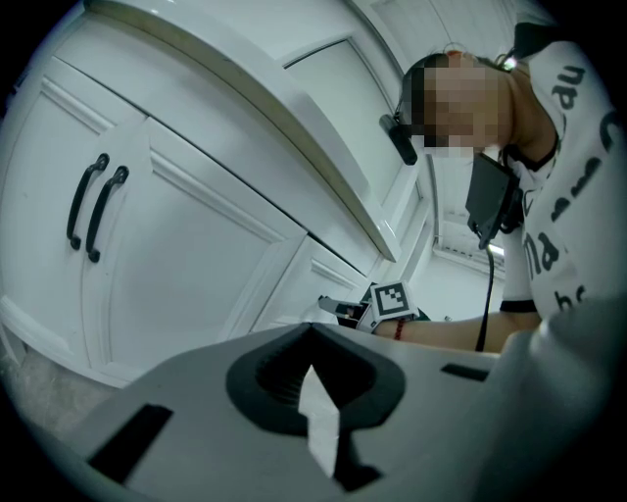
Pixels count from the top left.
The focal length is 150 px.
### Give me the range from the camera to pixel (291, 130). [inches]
Approximately 6.7 in

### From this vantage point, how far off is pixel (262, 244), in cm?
Approximately 22.1 cm

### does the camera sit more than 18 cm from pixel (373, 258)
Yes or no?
Yes

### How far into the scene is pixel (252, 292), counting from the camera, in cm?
Approximately 23.5 cm

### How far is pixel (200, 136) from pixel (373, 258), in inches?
Approximately 19.2 in

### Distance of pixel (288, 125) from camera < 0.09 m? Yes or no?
No

